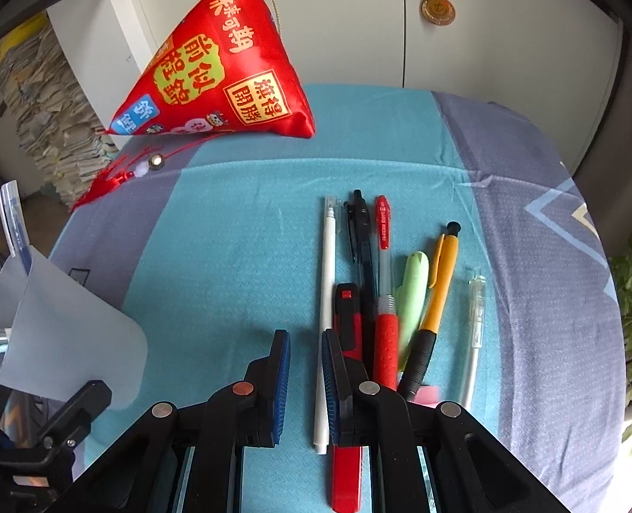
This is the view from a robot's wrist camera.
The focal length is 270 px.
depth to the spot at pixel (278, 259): 0.163 m
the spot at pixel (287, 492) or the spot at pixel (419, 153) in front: the spot at pixel (287, 492)
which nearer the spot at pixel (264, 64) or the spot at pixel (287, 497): the spot at pixel (287, 497)
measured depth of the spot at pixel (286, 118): 0.212 m
